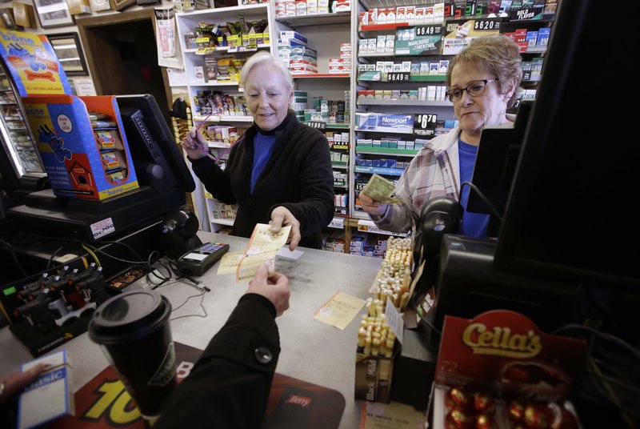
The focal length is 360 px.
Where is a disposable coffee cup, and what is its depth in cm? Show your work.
Location: (138, 346)
Opposite edges: (122, 293), (158, 416)
Size in the image = √((158 − 122)² + (416 − 293)²) = 128 px
Physical size ≈ 14.2 cm
Distance from the camera = focal length × physical size ÷ size in the image = 360 × 14.2 ÷ 128 = 39.9 cm
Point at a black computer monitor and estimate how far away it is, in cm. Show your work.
Location: (129, 205)
Opposite edges: (49, 235), (175, 144)
Size in the image = √((175 − 49)² + (235 − 144)²) = 155 px
Physical size ≈ 34.3 cm
Distance from the camera = focal length × physical size ÷ size in the image = 360 × 34.3 ÷ 155 = 79.7 cm
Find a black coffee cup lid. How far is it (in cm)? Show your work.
Location: (129, 317)
Opposite edges: (88, 330), (169, 302)
Size in the image = √((169 − 88)² + (330 − 302)²) = 86 px
Physical size ≈ 9.2 cm
Distance from the camera = focal length × physical size ÷ size in the image = 360 × 9.2 ÷ 86 = 38.5 cm
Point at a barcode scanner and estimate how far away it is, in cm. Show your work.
Location: (432, 239)
Opposite edges: (414, 306), (446, 197)
Size in the image = √((446 − 414)² + (306 − 197)²) = 114 px
Physical size ≈ 17.7 cm
Distance from the camera = focal length × physical size ÷ size in the image = 360 × 17.7 ÷ 114 = 55.9 cm
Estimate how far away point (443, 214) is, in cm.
55.4
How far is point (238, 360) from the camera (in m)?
0.405
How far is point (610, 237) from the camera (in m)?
0.367
